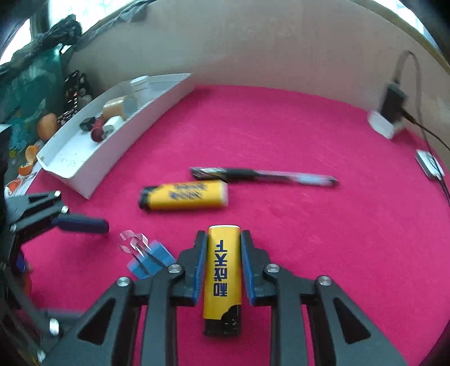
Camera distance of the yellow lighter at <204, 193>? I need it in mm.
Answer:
~141 mm.
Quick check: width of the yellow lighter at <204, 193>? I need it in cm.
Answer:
~2.4 cm.
